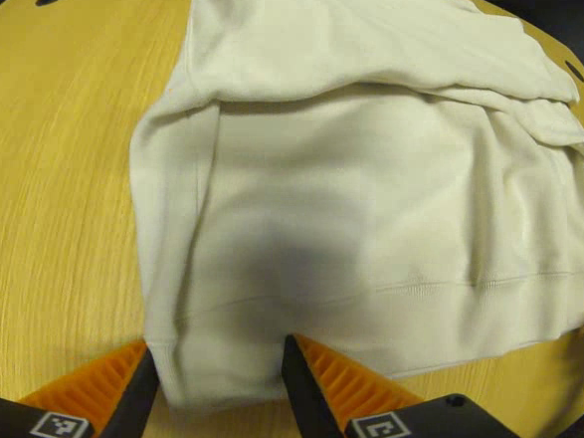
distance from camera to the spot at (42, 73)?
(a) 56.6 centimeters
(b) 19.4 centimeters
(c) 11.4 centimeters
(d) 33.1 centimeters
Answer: (b) 19.4 centimeters
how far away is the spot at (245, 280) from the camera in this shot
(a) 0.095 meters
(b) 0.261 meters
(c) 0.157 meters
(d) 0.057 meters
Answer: (c) 0.157 meters
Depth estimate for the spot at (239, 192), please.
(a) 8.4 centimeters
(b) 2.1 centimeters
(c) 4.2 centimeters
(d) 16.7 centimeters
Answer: (d) 16.7 centimeters
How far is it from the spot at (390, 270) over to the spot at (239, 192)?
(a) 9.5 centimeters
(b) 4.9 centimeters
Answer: (a) 9.5 centimeters
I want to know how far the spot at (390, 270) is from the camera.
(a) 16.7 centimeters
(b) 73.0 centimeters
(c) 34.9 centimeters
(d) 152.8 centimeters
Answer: (a) 16.7 centimeters
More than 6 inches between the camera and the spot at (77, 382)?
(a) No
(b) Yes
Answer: (a) No
